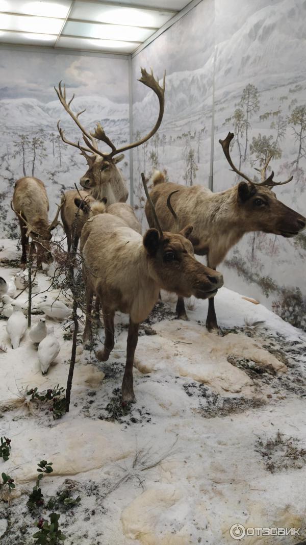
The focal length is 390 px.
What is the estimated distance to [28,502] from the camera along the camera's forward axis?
6.76 ft

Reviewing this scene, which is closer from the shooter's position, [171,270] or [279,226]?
[171,270]

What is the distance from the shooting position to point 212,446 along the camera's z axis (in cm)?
256

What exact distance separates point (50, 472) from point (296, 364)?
2481 millimetres

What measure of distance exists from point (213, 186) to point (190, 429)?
3793 mm

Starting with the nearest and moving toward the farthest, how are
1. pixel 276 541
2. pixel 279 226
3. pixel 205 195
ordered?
pixel 276 541 < pixel 279 226 < pixel 205 195

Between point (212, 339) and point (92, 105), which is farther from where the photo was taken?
point (92, 105)

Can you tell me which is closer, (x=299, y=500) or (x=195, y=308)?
(x=299, y=500)

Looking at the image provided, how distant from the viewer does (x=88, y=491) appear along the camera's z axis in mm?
2168

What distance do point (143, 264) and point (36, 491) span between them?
4.98ft

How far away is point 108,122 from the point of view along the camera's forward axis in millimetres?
8320

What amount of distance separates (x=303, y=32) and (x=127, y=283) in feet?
10.3

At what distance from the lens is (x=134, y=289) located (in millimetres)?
2830

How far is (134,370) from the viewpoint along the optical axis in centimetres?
351

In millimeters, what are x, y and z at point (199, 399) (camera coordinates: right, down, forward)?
(376, 1022, 3137)

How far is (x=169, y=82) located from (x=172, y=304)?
3.92 m

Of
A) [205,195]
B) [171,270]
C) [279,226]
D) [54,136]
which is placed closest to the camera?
[171,270]

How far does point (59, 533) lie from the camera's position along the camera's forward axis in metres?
1.87

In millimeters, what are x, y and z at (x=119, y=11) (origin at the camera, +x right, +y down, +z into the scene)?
(-526, -4039, 6035)

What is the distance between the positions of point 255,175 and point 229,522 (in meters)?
3.80

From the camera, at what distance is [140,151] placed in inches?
315

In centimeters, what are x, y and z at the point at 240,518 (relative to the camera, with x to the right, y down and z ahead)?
(45, 126, 200)

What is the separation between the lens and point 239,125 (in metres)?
4.91
